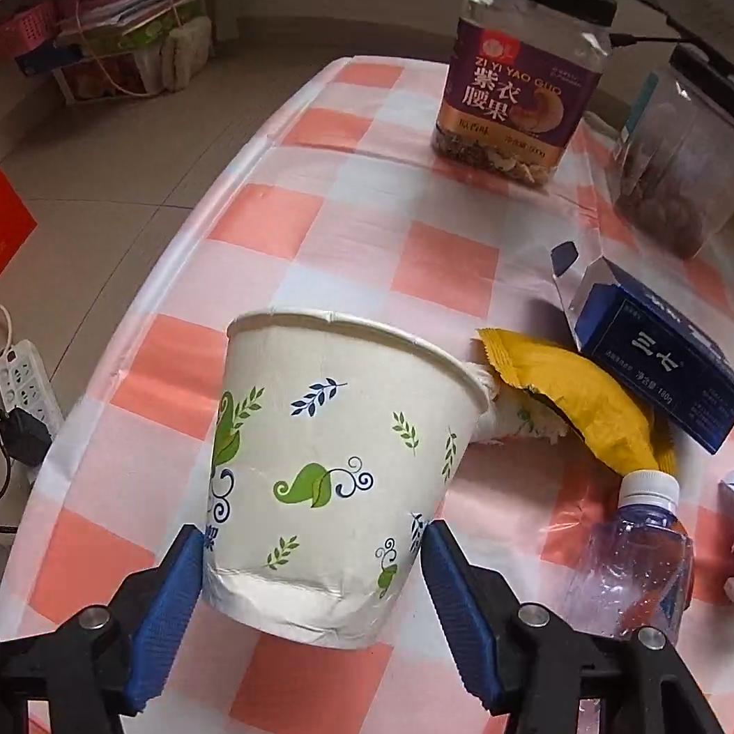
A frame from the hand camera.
<question>So how far away from us is the paper cup in this picture?</question>
<answer>10.0 centimeters</answer>
<question>Guess how far the tabletop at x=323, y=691 is from the lens.</question>
<answer>15.9 centimeters</answer>
<question>The paper cup — how wide is it in reality?</question>
<answer>6.3 centimeters</answer>
<question>what depth is the blue box at</question>
<answer>15.9 centimeters</answer>
<question>Which one is closer up, the yellow wrapper or the jar?</question>
<answer>the yellow wrapper</answer>
